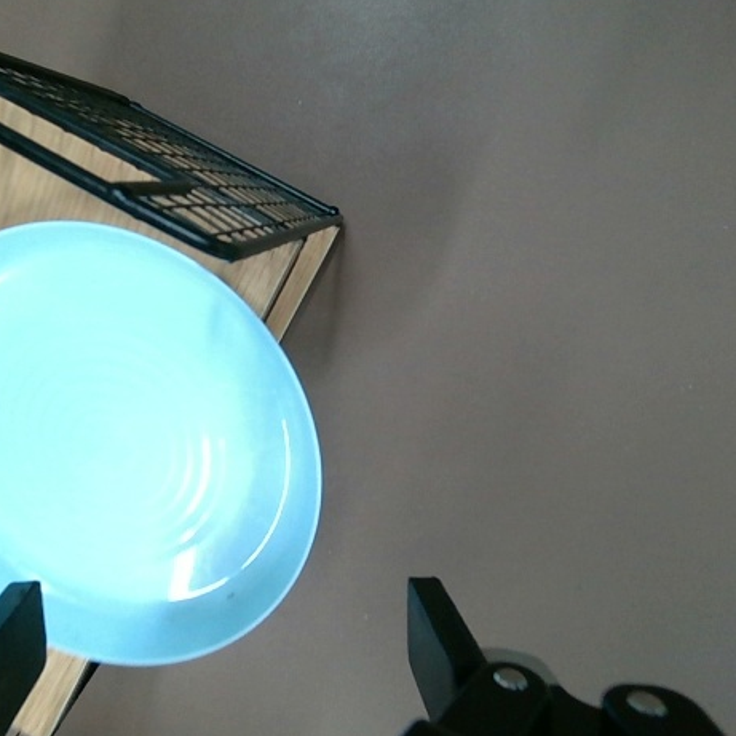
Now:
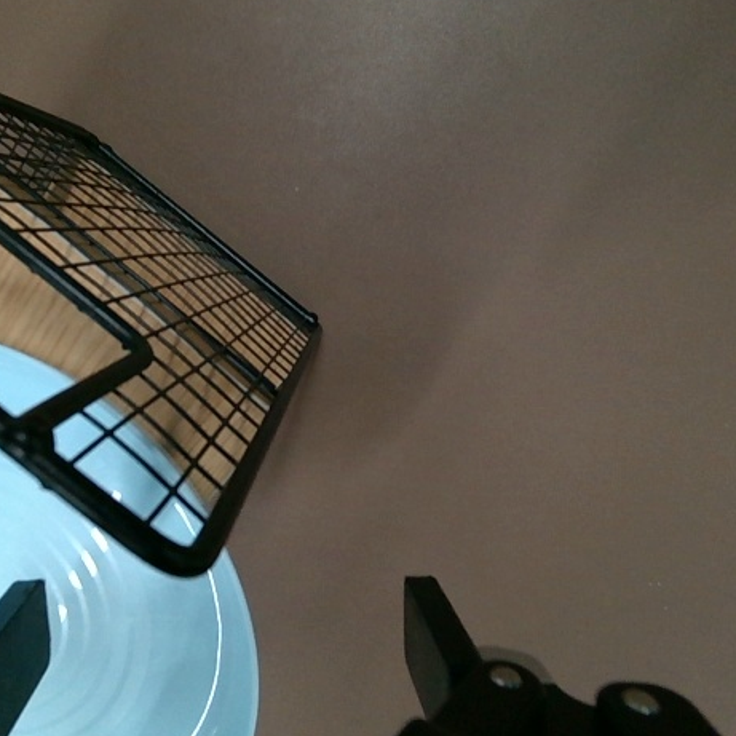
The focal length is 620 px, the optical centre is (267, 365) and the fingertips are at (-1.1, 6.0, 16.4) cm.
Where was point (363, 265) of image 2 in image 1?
[367, 156]
